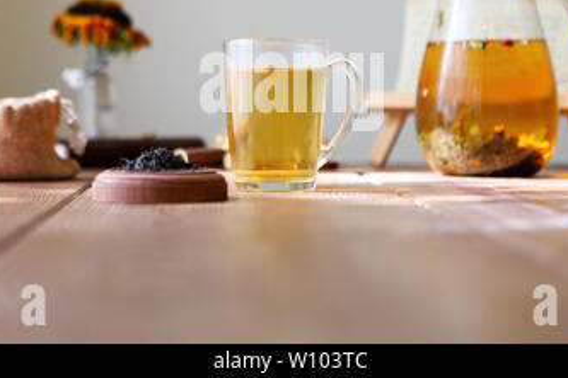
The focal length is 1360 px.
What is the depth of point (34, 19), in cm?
202.2
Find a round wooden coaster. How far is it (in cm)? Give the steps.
Location: (159, 186)
Edge pixels: (92, 188), (226, 186)
Size in the image = sqrt((226 - 92)^2 + (188 - 186)^2) = 134 px
Actual size ≈ 9.1 cm
Depth = focal length * actual size / size in the image = 1360 * 9.1 / 134 = 92.4 cm
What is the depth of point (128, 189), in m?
0.925
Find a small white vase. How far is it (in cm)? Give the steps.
Location: (96, 96)
Edge pixels: (94, 46), (99, 137)
Size in the image = sqrt((99 - 94)^2 + (137 - 46)^2) = 91 px
Actual size ≈ 10.8 cm
Depth = focal length * actual size / size in the image = 1360 * 10.8 / 91 = 161.4 cm
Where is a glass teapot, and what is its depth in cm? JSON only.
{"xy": [490, 62], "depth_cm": 115.1}
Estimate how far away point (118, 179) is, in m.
0.929
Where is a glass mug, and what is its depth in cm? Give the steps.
Location: (282, 111)
Edge pixels: (275, 189), (289, 40)
Size in the image = sqrt((289 - 275)^2 + (189 - 40)^2) = 150 px
Actual size ≈ 11.1 cm
Depth = focal length * actual size / size in the image = 1360 * 11.1 / 150 = 100.6 cm
